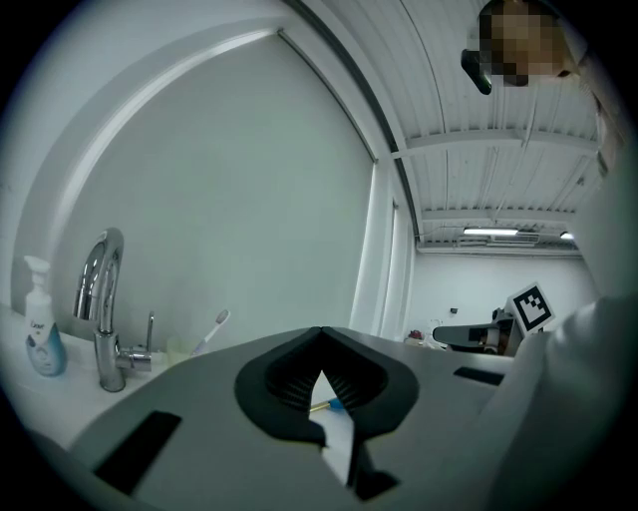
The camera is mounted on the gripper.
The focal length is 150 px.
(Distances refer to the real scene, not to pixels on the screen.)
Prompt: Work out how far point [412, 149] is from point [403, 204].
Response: That's roughly 93.0 centimeters.

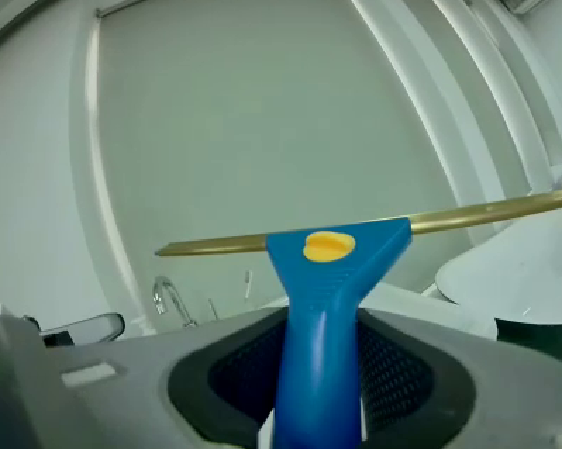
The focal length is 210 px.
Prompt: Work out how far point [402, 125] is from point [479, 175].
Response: That's roughly 46.8 centimeters.

